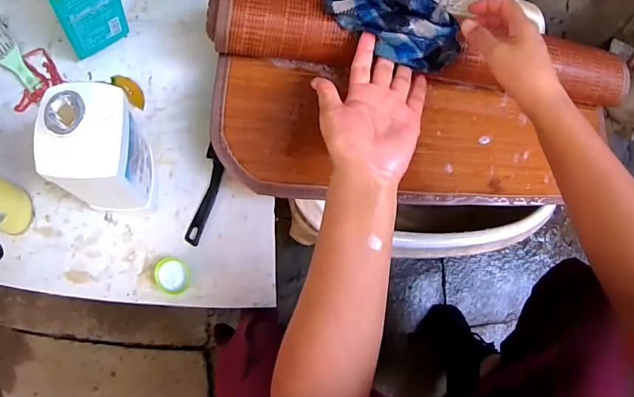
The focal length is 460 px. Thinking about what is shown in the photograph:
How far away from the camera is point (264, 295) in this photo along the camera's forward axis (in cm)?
53.0

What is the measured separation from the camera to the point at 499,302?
3.277 feet

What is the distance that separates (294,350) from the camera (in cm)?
36.8

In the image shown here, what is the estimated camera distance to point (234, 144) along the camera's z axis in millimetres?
492

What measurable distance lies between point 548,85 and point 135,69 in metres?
0.492

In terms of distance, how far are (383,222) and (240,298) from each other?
0.221m

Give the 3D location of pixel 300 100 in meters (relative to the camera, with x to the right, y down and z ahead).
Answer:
(-0.020, -0.114, 0.523)

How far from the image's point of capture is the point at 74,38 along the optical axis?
0.462 metres

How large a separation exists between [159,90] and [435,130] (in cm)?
35.8

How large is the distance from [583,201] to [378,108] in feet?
0.692

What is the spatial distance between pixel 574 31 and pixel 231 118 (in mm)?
668

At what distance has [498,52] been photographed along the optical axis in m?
0.380

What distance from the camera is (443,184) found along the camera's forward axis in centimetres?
54.9

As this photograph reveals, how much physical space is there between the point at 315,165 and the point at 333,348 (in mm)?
217

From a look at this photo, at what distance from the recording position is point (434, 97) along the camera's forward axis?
0.568 meters

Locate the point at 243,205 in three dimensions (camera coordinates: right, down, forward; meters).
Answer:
(-0.088, 0.010, 0.544)

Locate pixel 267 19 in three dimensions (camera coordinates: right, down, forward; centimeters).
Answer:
(-5.7, -18.9, 46.1)

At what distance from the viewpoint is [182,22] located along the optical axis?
1.856ft
